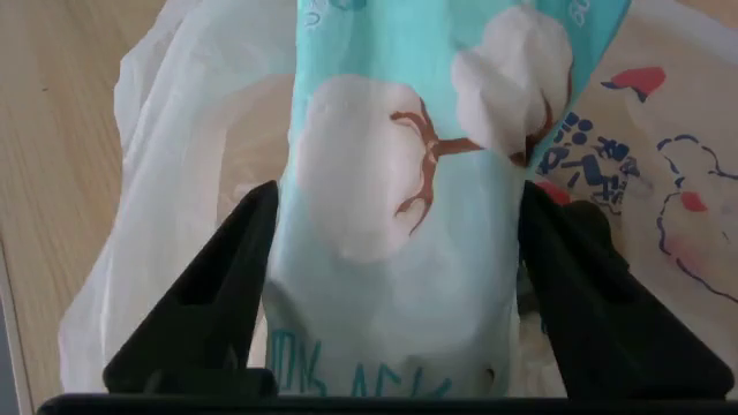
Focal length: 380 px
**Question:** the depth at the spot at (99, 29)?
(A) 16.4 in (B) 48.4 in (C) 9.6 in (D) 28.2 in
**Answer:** A

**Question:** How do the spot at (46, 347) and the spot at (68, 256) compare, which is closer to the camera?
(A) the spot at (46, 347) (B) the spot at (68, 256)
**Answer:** A

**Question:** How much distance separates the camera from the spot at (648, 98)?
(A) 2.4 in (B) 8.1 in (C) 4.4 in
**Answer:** B

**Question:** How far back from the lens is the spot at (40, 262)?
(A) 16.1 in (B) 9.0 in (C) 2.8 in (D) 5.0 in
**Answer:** B

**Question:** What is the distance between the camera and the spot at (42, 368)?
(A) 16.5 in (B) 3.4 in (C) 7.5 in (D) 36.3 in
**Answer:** C

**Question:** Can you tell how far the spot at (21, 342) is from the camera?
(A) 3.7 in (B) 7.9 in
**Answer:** B

